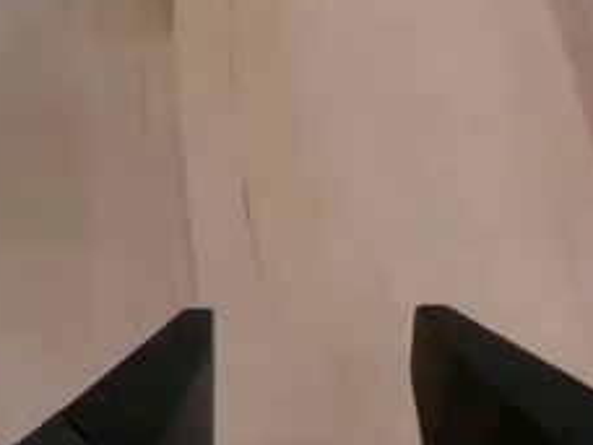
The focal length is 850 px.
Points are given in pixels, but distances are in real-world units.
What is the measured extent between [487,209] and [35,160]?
0.11m

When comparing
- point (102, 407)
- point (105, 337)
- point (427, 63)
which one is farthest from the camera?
point (427, 63)

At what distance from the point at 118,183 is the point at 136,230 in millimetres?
13

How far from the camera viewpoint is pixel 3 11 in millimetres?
210

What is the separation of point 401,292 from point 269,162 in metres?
0.04

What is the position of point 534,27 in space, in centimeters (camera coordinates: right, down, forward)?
(6.7, -5.5, 24.1)

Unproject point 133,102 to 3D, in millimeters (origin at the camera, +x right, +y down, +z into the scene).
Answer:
(-41, -30, 208)

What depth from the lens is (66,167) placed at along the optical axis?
0.20m

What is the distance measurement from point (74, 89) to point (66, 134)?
1.2cm

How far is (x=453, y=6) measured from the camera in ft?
0.78

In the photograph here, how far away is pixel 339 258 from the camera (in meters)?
0.20

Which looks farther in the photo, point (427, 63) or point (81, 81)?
point (427, 63)

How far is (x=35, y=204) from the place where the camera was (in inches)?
7.59

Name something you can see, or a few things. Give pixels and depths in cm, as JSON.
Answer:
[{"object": "table", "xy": [313, 370], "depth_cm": 19.2}]

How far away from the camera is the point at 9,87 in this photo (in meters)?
0.20

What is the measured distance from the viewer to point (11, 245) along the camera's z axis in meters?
0.19

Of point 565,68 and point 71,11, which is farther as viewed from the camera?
point 565,68

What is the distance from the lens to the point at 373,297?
0.20 m
